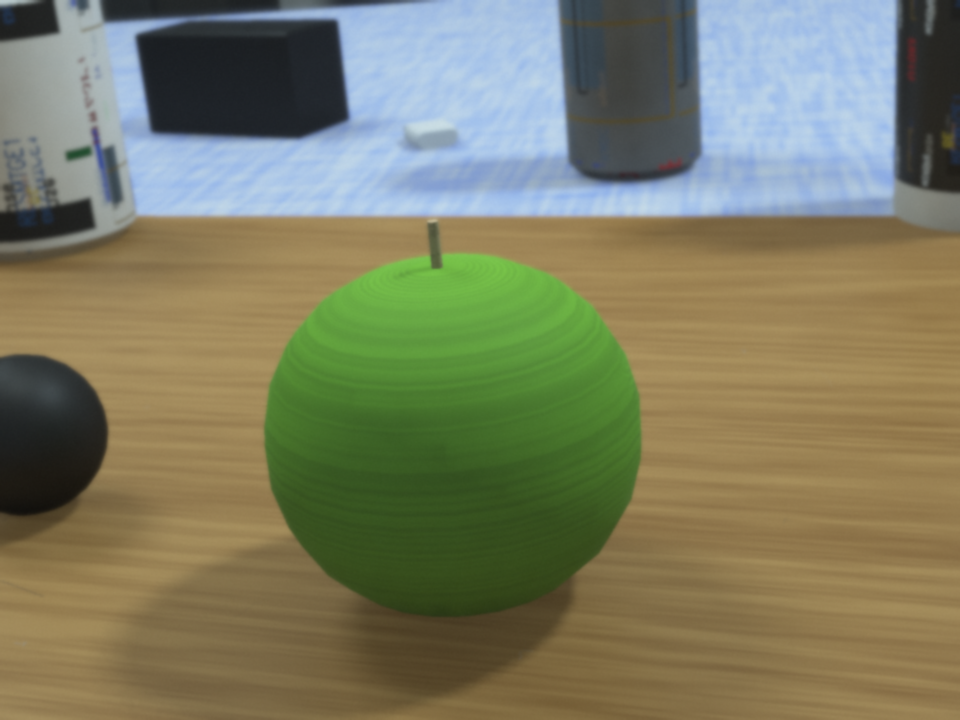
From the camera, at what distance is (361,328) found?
294 mm

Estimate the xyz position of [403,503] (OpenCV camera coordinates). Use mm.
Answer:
(-15, 28, 284)

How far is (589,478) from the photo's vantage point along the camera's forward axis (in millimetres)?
293

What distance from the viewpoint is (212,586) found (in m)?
0.345

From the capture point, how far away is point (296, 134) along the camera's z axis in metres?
0.834

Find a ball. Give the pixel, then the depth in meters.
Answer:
(47, 434), 0.369 meters

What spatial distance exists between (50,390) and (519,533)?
14.8 cm

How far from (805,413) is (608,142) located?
0.939ft

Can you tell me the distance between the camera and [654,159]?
0.670 meters

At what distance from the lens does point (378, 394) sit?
0.285 m

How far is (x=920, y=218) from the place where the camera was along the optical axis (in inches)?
22.32

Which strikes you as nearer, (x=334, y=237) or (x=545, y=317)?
(x=545, y=317)

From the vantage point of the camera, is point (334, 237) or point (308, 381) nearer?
point (308, 381)

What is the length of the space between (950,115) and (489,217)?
0.196 metres

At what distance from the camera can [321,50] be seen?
84.2cm

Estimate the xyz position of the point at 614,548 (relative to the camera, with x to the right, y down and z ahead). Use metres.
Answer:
(0.032, 0.045, 0.346)

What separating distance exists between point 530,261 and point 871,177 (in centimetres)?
18.1

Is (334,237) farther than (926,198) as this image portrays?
Yes
